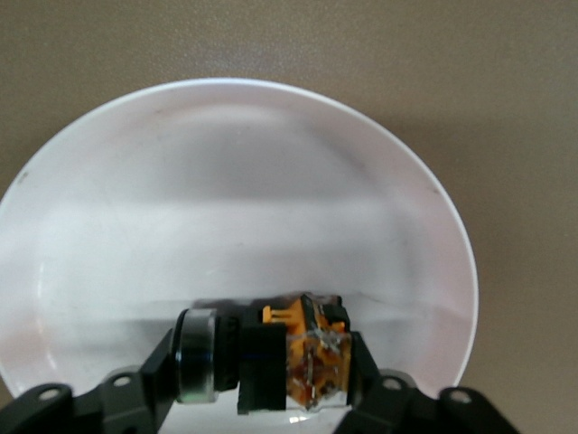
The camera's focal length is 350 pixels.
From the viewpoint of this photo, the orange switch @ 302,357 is 0.127 m away.
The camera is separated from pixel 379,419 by 0.089 m.
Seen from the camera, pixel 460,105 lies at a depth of 0.130 m.
